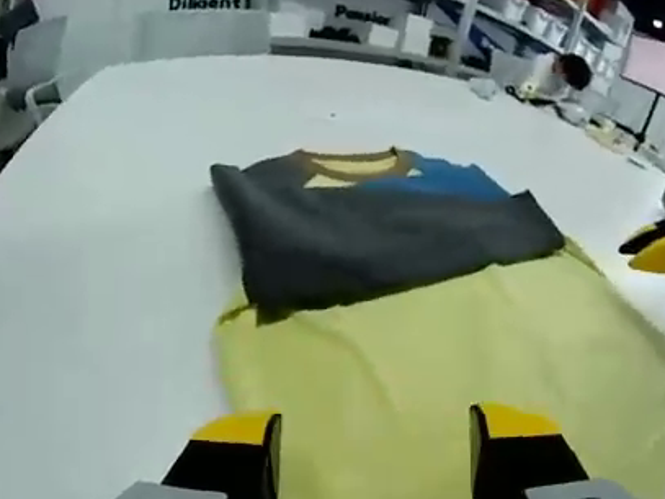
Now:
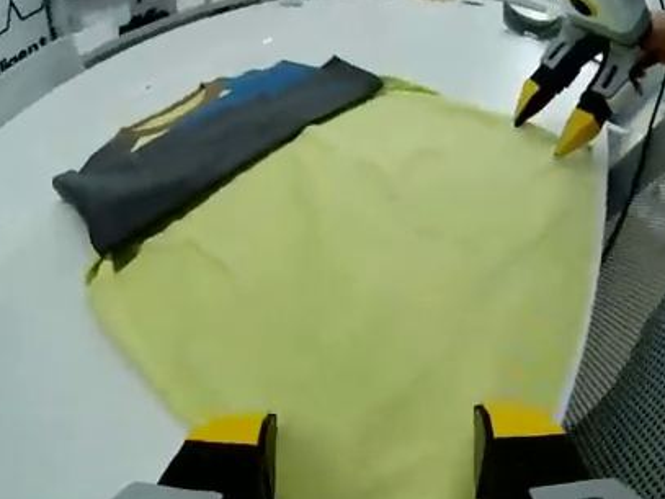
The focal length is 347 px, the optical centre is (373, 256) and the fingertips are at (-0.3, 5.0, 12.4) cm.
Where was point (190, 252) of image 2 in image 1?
[349, 353]
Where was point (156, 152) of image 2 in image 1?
[338, 209]
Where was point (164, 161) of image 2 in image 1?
[345, 225]
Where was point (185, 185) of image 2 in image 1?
[365, 273]
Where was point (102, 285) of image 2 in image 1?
[236, 333]
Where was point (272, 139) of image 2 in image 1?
[458, 264]
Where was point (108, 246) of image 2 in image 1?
[260, 296]
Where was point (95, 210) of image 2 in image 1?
[258, 243]
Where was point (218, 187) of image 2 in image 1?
[395, 290]
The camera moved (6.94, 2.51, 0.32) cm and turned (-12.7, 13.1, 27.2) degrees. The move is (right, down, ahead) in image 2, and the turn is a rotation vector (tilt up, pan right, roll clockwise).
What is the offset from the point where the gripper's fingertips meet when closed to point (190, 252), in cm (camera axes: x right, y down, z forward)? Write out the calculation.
In image 1: (349, 353)
Lens distortion: too large to triangulate
Depth ≈ 18.2 cm
Right of the camera ≈ -10.7 cm
Down from the camera ≈ -0.2 cm
From the fingertips = (right, down, depth) - fingertips = (-10.7, -0.2, 18.2) - (-0.3, 5.0, 12.4) = (-10.4, -5.2, 5.8) cm
Between the fingers? no
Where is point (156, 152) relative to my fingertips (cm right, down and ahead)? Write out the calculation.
In image 1: (338, 209)
Lens distortion: too large to triangulate
Depth ≈ 25.0 cm
Right of the camera ≈ -19.0 cm
Down from the camera ≈ -9.0 cm
From the fingertips = (right, down, depth) - fingertips = (-19.0, -9.0, 25.0) - (-0.3, 5.0, 12.4) = (-18.7, -14.0, 12.6) cm
Between the fingers? no
